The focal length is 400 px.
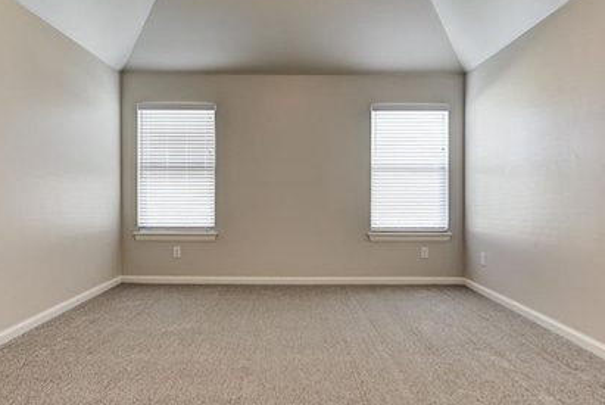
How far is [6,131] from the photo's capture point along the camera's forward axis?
8.64 feet

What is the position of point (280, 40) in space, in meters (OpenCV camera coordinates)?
(-0.22, -1.63, 4.04)

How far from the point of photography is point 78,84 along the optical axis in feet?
11.5

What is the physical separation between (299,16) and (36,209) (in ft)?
9.24

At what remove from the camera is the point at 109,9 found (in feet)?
11.1

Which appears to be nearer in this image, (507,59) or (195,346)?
(195,346)

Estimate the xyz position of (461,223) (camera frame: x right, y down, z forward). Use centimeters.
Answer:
(174, 23, 442)

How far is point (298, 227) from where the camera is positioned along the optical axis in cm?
440

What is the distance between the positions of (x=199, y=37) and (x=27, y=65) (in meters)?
1.62

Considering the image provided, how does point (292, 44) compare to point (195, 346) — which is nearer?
point (195, 346)

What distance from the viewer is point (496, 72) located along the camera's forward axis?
3718 mm

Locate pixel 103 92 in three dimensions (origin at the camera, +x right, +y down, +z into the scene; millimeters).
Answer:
(-1977, -1097, 3973)

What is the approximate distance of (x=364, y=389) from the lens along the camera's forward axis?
79.6 inches

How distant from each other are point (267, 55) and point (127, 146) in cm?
180

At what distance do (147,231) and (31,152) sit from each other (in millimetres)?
1630

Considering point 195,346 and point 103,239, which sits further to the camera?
point 103,239

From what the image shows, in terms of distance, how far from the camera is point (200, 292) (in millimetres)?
4016

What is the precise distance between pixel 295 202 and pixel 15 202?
99.0 inches

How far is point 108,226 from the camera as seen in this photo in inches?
160

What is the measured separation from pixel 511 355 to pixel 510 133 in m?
1.94

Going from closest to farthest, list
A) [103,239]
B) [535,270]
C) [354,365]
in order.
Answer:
[354,365], [535,270], [103,239]

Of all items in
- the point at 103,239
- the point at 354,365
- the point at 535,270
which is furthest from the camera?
the point at 103,239

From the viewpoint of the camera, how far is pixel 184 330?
2.89m
